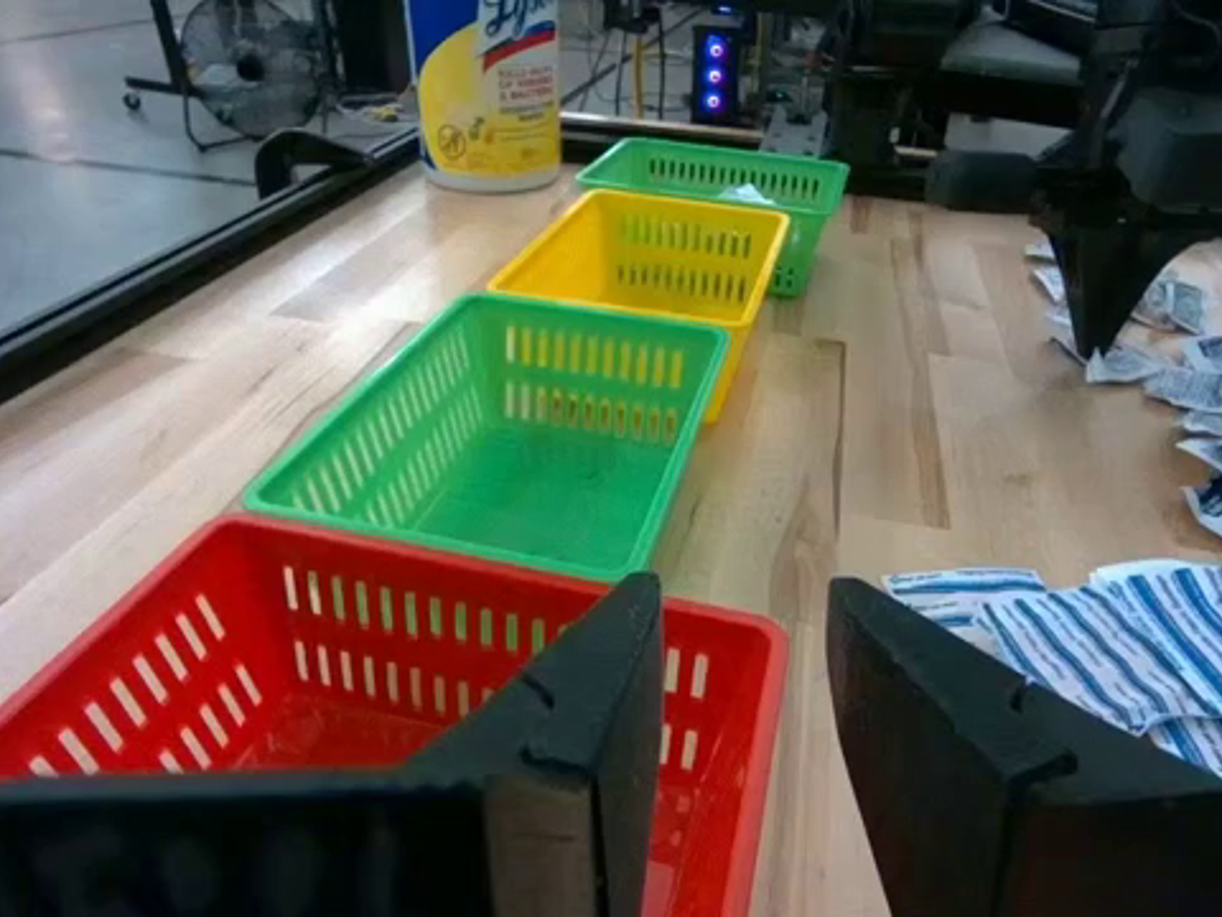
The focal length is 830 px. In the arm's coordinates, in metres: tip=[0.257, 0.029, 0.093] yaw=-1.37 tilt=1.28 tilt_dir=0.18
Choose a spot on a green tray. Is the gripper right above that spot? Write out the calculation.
Green tray: at (502, 449)
Spot straight below the gripper: (711, 885)
Offset right in the picture ~ -0.082 m
Offset up in the picture ~ 0.227 m
Picture right, in the arm's axes = (cos(yaw), sin(yaw)) = (cos(-1.37), sin(-1.37)) = (0.199, -0.980)
Picture up, in the arm's axes = (-sin(yaw), cos(yaw)) = (0.980, 0.199)
Move = offset right * picture right + offset up * picture up = -0.082 * (0.199, -0.980) + 0.227 * (0.980, 0.199) = (0.206, 0.126) m
Target = tip + move = (0.257, 0.029) + (0.206, 0.126) = (0.463, 0.155) m
Length of the move = sqrt(0.206**2 + 0.126**2) = 0.241 m
Lined up (within 0.02 m)? 0.241 >= 0.02, so no
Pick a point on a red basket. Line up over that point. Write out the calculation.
Red basket: at (299, 650)
Spot straight below the gripper: (711, 885)
Offset right in the picture ~ -0.119 m
Offset up in the picture ~ 0.091 m
Picture right, in the arm's axes = (cos(yaw), sin(yaw)) = (cos(-1.37), sin(-1.37)) = (0.199, -0.980)
Picture up, in the arm's axes = (-sin(yaw), cos(yaw)) = (0.980, 0.199)
Move = offset right * picture right + offset up * picture up = -0.119 * (0.199, -0.980) + 0.091 * (0.980, 0.199) = (0.065, 0.135) m
Target = tip + move = (0.257, 0.029) + (0.065, 0.135) = (0.322, 0.164) m
Length of the move = sqrt(0.065**2 + 0.135**2) = 0.150 m
Lined up already (within 0.02 m)? 0.150 >= 0.02, so no
